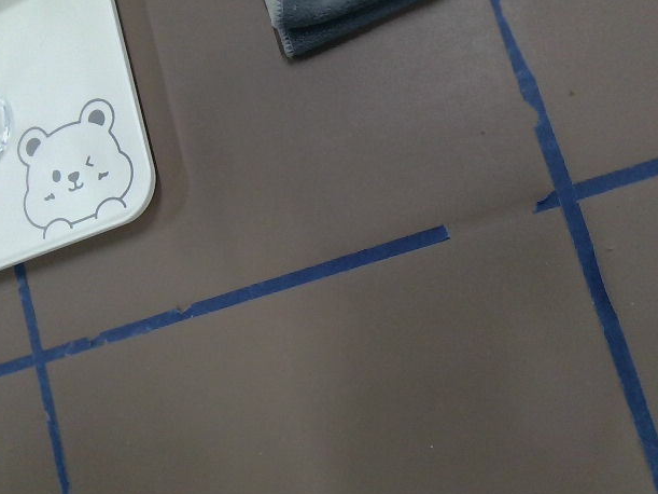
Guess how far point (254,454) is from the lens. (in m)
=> 0.337m
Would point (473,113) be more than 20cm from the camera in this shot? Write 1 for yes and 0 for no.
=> 1
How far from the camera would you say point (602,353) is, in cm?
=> 28.5cm
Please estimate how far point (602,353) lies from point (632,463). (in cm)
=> 6.2cm
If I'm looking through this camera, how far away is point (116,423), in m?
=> 0.366m
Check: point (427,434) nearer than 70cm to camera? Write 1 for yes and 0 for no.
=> 1
